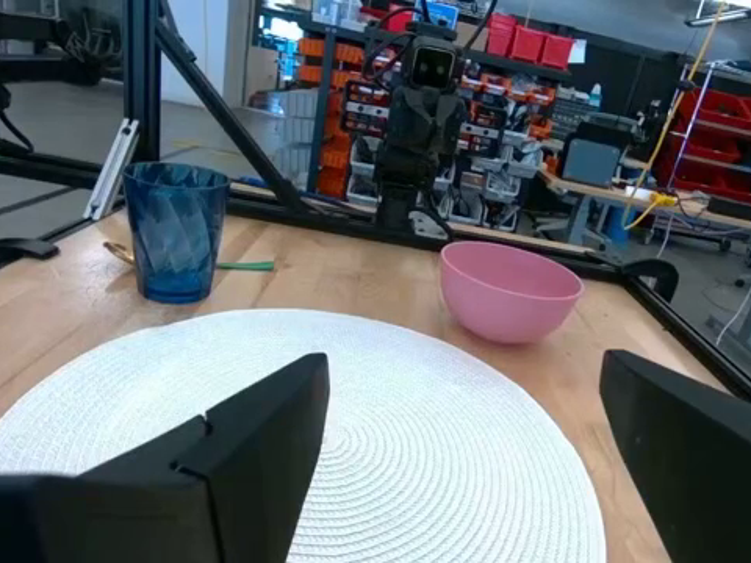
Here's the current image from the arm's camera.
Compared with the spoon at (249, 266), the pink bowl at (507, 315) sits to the right in the photo.
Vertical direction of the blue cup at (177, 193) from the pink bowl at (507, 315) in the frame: up
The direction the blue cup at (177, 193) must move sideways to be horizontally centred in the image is right.
